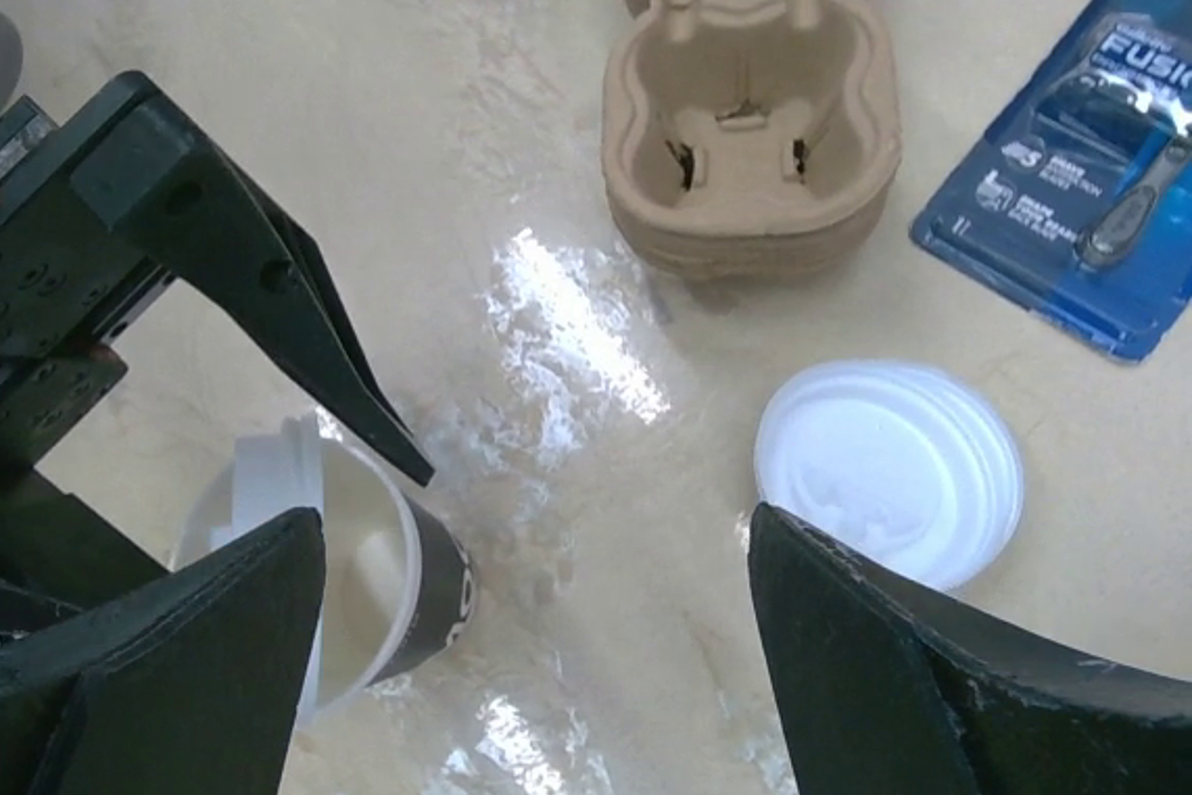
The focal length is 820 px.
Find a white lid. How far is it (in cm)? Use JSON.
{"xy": [884, 453], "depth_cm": 31.9}
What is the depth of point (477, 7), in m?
0.436
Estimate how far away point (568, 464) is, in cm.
36.2
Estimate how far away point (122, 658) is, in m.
0.080
